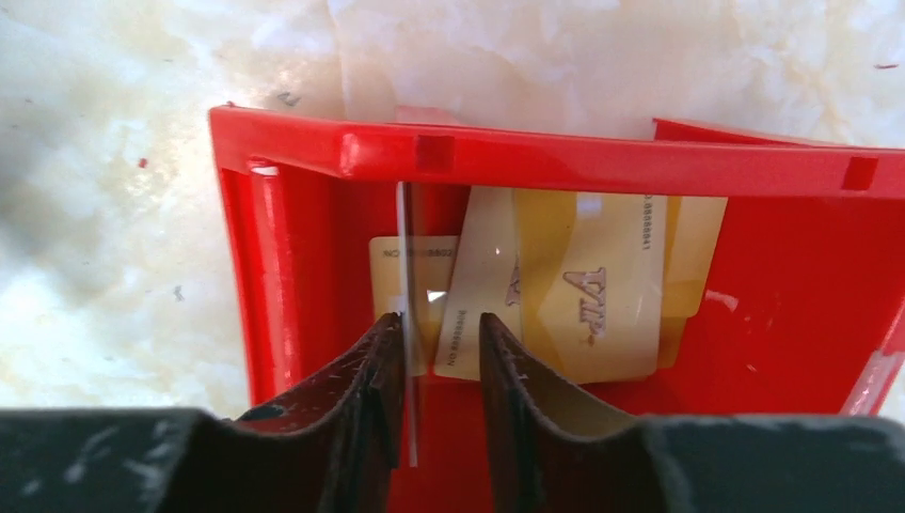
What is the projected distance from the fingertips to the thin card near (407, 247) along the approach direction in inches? 1.1 inches.
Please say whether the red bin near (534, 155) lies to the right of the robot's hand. Yes.
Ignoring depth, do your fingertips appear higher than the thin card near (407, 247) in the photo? No.
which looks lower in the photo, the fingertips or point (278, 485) Point (278, 485).
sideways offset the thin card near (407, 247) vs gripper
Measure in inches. 0.5 inches left.
